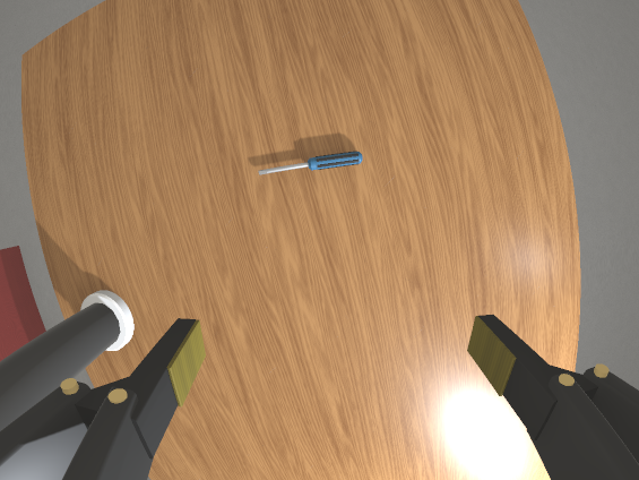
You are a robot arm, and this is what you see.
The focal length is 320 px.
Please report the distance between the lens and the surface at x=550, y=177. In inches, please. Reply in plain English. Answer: Along the camera's viewing axis, the surface at x=550, y=177 is 15.7 inches out.
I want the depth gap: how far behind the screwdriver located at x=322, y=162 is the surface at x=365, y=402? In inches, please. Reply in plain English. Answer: Behind the screwdriver located at x=322, y=162, at a greater camera distance, sits the surface at x=365, y=402, by 2.3 inches.
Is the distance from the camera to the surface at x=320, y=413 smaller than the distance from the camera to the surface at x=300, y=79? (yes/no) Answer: No
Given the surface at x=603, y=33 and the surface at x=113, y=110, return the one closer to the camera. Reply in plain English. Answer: Of the surface at x=603, y=33 and the surface at x=113, y=110, the one in front from the camera's view is the surface at x=113, y=110.
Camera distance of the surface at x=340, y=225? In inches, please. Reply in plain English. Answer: The camera sees the surface at x=340, y=225 at a depth of 15.6 inches.
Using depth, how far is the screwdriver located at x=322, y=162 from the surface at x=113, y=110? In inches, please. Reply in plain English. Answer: From the screwdriver located at x=322, y=162 to the surface at x=113, y=110 it is 12.0 inches.
